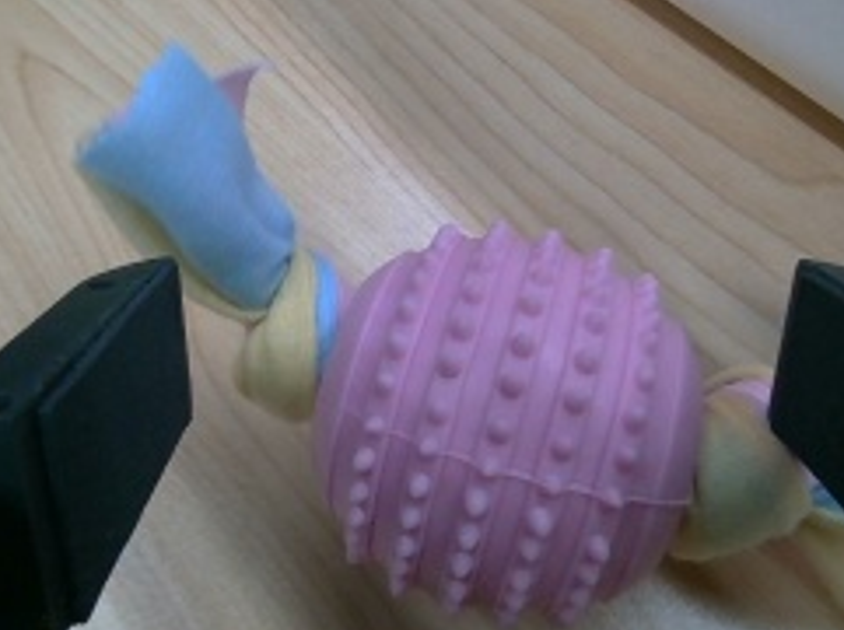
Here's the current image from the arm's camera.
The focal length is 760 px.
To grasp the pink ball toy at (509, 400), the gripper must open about 4.8 cm.
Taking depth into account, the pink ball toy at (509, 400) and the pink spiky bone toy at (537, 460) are 0.9 cm apart.
